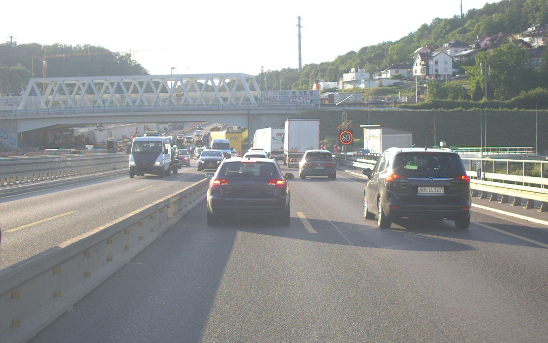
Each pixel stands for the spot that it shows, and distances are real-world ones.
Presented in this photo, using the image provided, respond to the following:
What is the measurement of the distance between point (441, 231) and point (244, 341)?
11.8 meters

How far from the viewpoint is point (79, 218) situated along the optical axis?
870 inches

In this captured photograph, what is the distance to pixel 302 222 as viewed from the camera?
2123cm

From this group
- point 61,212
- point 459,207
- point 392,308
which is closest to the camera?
point 392,308

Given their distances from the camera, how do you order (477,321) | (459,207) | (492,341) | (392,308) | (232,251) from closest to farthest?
1. (492,341)
2. (477,321)
3. (392,308)
4. (232,251)
5. (459,207)

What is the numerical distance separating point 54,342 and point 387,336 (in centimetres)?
275

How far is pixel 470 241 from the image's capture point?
17.1 m

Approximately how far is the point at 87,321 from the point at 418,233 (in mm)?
10795

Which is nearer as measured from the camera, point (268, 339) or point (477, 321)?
point (268, 339)

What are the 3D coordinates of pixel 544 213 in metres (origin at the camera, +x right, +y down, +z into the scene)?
(6.54, 1.07, 23.51)

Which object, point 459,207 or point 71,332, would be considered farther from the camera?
point 459,207

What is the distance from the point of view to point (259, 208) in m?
18.8

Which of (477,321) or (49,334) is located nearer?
(49,334)

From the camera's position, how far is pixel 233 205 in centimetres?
1890

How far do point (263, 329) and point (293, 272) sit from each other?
411 cm

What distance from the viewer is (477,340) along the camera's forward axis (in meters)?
7.95

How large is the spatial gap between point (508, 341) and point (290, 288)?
11.3 feet

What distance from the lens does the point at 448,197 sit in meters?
18.5

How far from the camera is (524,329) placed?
8556 mm

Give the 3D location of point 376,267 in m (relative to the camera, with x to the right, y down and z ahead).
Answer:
(1.39, 1.32, 13.08)

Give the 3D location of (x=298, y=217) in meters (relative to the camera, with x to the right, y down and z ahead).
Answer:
(0.61, 1.15, 22.79)

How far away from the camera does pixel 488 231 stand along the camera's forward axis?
19079mm

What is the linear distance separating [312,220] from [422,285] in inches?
412
